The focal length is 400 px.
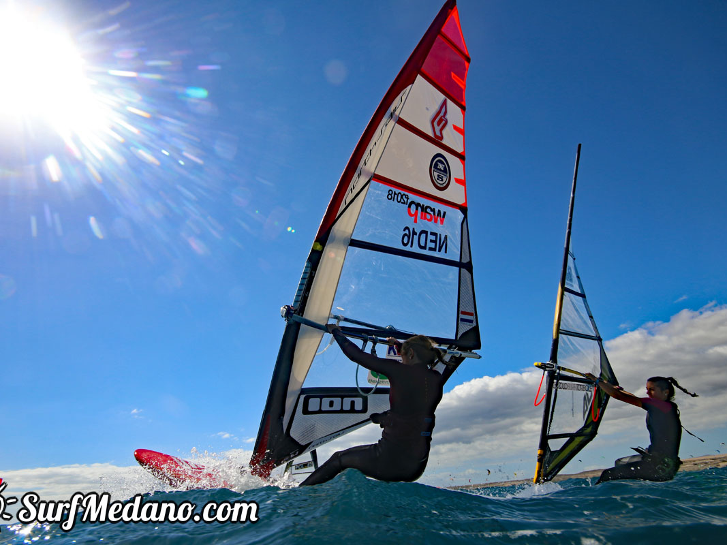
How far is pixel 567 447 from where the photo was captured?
23.7 feet

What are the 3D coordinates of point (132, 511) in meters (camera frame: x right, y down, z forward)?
(-1.97, 2.04, 3.38)

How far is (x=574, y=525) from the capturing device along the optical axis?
2804 mm

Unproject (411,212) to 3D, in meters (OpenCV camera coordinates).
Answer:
(0.67, -0.86, 5.63)

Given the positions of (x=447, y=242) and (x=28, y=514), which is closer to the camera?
(x=28, y=514)

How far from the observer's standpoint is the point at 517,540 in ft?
8.07

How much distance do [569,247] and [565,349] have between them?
2.13m

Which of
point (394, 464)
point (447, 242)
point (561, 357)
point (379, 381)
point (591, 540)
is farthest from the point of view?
point (561, 357)

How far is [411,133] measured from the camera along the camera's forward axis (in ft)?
18.9

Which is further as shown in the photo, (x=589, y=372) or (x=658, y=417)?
(x=589, y=372)

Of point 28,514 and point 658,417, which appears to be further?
point 658,417

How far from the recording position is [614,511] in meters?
3.21

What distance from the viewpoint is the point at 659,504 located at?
3341mm

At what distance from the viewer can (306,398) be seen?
4534 mm

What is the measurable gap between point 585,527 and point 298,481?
116 inches

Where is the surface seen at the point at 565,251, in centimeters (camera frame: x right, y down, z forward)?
(402, -43, 795)

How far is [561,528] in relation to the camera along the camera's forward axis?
272 cm

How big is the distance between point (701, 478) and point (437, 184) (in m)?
5.65

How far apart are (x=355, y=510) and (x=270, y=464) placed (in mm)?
1794

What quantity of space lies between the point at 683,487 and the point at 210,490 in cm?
519

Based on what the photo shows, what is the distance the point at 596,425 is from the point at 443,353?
456 centimetres

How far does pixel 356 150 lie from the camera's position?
481cm

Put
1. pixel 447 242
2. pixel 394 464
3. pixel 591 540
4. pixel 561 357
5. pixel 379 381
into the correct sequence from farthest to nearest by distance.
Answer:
1. pixel 561 357
2. pixel 447 242
3. pixel 379 381
4. pixel 394 464
5. pixel 591 540
